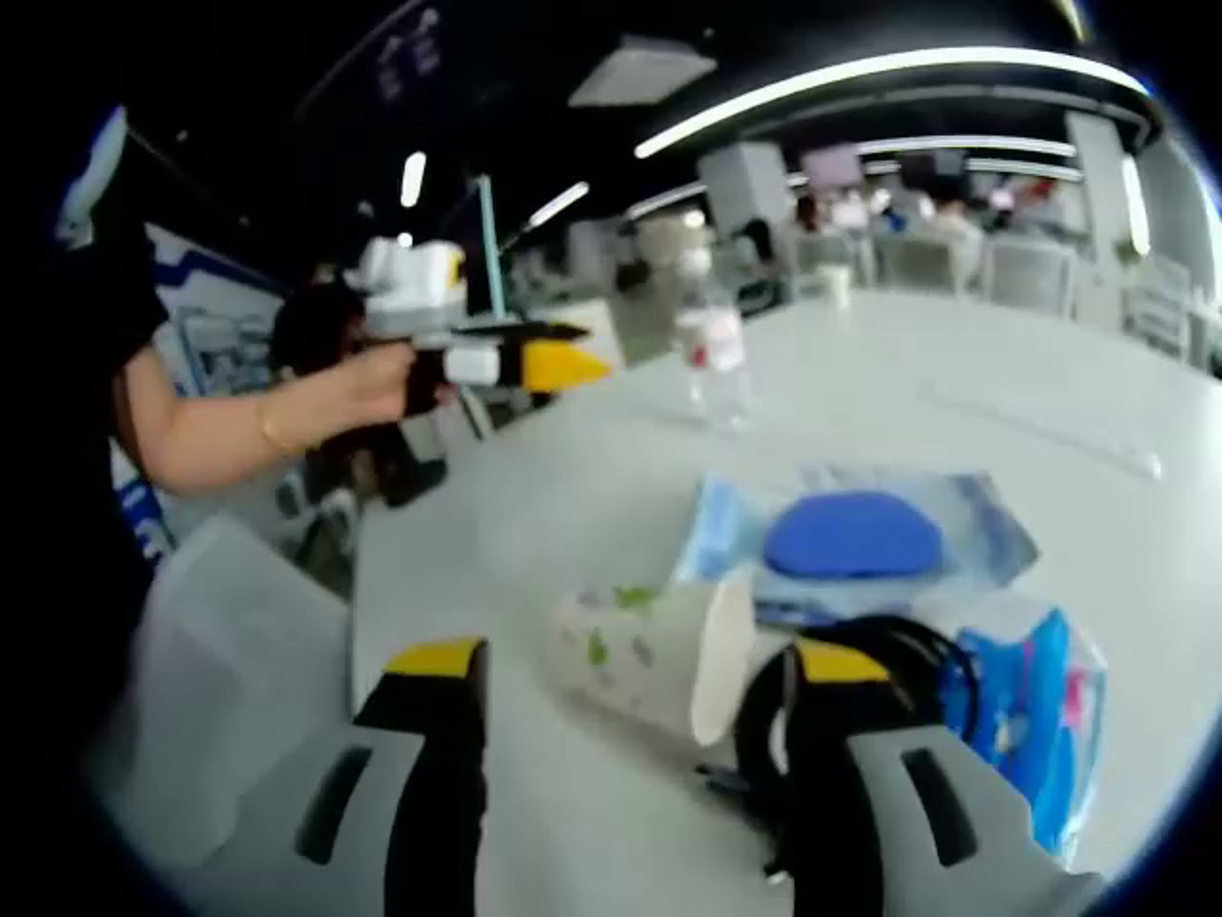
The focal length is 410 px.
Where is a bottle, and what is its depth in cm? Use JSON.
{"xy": [707, 314], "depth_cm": 34.3}
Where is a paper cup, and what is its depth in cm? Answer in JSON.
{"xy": [659, 658], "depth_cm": 13.0}
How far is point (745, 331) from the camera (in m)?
0.712
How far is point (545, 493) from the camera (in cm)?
38.7
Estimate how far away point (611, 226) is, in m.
4.858
